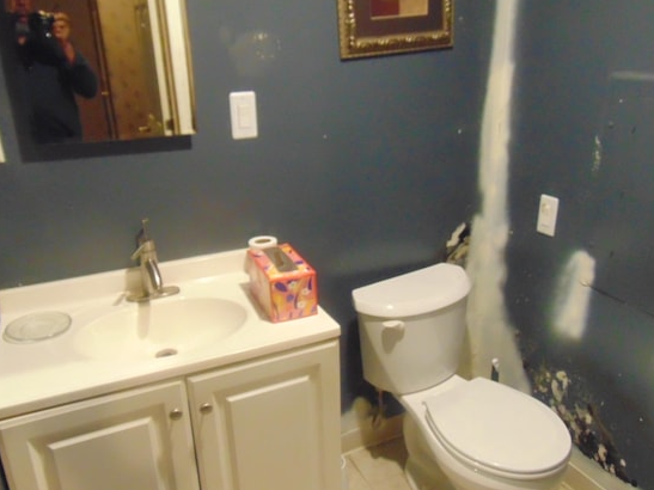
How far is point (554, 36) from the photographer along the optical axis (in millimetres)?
1638

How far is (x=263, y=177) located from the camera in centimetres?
164

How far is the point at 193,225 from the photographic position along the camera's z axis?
1597 mm

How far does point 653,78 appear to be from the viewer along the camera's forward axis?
1.39m

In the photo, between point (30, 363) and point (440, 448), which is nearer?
point (30, 363)

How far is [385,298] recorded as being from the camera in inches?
67.4

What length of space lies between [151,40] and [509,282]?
1362 mm

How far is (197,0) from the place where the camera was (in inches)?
56.6

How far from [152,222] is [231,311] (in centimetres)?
33

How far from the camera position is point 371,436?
6.76 feet

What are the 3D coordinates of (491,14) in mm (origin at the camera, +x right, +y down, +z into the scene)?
(523, -729, 1797)

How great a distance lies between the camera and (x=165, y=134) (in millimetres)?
1486

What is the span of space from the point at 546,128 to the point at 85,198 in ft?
4.40

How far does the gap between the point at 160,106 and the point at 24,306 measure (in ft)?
2.09

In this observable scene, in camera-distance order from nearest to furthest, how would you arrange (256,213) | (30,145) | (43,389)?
(43,389) → (30,145) → (256,213)

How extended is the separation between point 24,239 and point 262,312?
2.10 ft

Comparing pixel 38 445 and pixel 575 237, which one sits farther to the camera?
pixel 575 237

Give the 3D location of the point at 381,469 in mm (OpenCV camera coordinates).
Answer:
(195, 797, 1974)

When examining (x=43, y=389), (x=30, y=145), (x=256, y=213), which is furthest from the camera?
(x=256, y=213)

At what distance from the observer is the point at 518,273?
6.24 feet

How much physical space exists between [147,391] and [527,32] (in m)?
1.48

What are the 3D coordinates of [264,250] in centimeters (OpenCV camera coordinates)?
(-17, 2, 156)

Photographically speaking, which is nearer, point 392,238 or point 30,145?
point 30,145
